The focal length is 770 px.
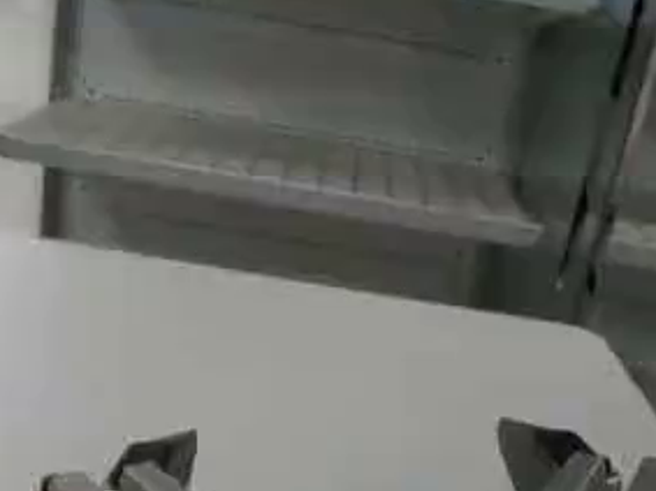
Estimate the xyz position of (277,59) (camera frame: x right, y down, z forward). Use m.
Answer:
(-0.099, -0.361, 1.517)

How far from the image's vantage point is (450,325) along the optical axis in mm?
643

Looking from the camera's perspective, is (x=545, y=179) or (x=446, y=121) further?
(x=446, y=121)

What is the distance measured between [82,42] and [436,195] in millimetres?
772

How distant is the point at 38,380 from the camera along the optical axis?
46.0 centimetres

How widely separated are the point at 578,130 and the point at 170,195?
81.0 cm

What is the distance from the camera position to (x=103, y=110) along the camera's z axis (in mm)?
1471

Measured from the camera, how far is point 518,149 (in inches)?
59.59

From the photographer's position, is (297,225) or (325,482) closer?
(325,482)

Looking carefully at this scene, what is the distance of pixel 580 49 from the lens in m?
1.211

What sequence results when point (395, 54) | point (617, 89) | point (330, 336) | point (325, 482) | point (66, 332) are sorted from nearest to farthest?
point (325, 482) < point (66, 332) < point (330, 336) < point (617, 89) < point (395, 54)

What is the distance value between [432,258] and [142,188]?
0.606m

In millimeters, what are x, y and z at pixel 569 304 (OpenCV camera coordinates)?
(360, 89, 1139)

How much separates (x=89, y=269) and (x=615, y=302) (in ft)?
4.087

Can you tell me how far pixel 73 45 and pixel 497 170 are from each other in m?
0.874

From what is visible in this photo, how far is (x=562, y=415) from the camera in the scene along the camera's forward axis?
529mm

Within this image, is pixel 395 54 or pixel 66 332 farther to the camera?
pixel 395 54

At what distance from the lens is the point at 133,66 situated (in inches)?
60.58

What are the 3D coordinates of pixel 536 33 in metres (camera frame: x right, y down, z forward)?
(0.394, -0.398, 1.462)

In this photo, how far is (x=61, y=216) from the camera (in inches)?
63.26

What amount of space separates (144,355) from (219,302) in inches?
4.34

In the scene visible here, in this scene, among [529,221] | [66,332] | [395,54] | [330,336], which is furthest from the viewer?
[395,54]

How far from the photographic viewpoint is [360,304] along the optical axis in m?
0.656
